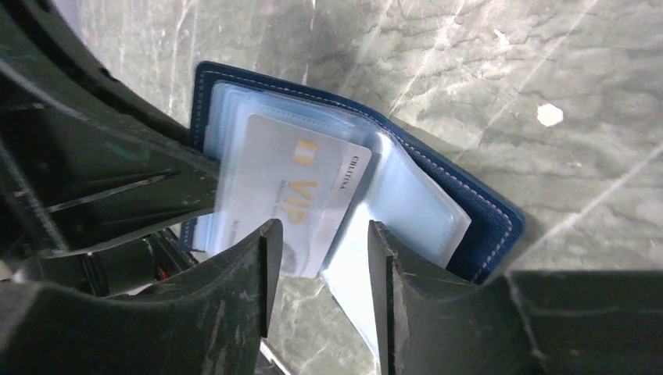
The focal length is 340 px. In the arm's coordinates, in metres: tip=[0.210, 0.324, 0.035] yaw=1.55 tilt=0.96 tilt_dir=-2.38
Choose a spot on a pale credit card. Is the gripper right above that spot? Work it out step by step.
Pale credit card: at (291, 186)
Where the gripper would land: (349, 219)
Error right in the image ≈ -0.014 m
Error up in the image ≈ 0.019 m
Image right, in the arm's axes = (cos(yaw), sin(yaw)) = (cos(1.55), sin(1.55)) = (0.021, 1.000)
Image up, in the arm's axes = (-sin(yaw), cos(yaw)) = (-1.000, 0.021)
Move = error right × image right + error up × image up = -0.014 × (0.021, 1.000) + 0.019 × (-1.000, 0.021) = (-0.019, -0.014) m
Target = tip + move = (0.210, 0.324) + (-0.019, -0.014) = (0.191, 0.310) m
Length of the move = √((-0.019)² + (-0.014)²) = 0.024 m
Lined up (within 0.02 m)? 0.024 ≥ 0.02, so no
